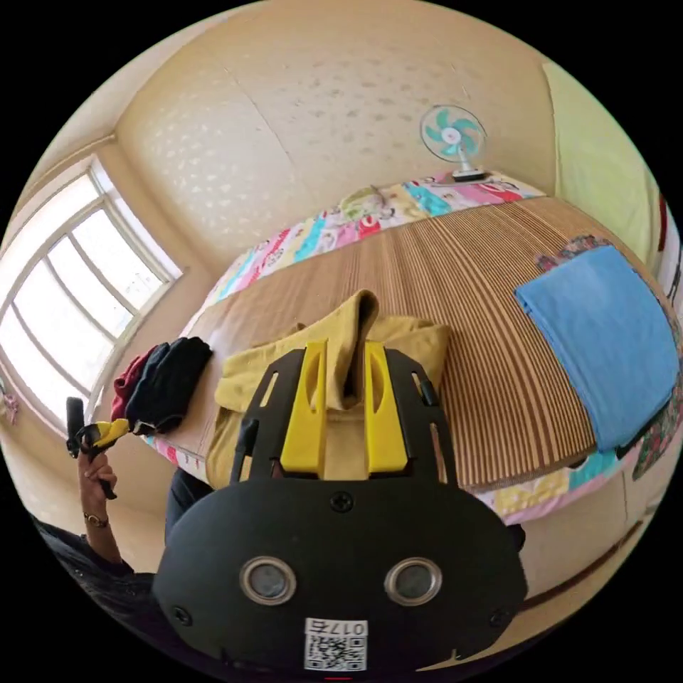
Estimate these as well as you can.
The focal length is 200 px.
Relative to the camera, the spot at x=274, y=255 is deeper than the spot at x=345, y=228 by 0.254 m.
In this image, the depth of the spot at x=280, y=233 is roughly 1.649 m.
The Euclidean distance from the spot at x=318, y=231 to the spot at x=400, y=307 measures 1.052 m.
